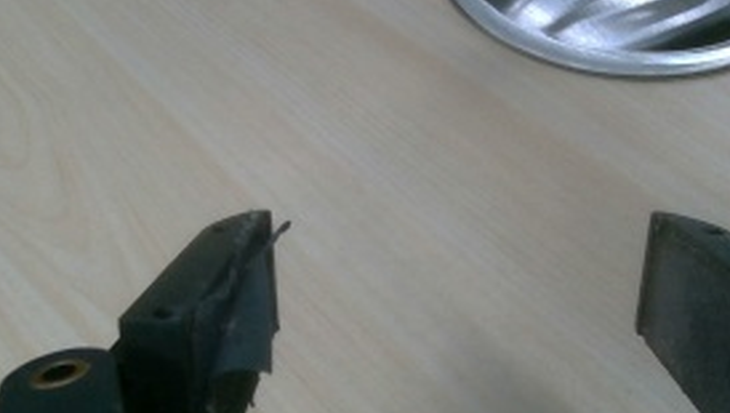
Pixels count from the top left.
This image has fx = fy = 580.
the spot at pixel <427, 299> depth (centimeters): 15
the spot at pixel <307, 78> depth from viewpoint (centimeters): 20
the spot at pixel <376, 363> vs the spot at pixel <171, 30> farther: spot at pixel <171, 30>
viewer distance to the spot at pixel <139, 110> (centimeters): 20
